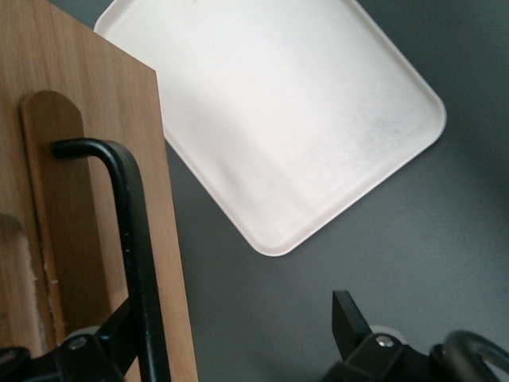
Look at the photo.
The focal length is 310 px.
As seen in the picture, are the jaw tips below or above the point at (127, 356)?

Above

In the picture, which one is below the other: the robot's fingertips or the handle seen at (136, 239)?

The robot's fingertips

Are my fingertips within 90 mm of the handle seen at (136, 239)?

Yes

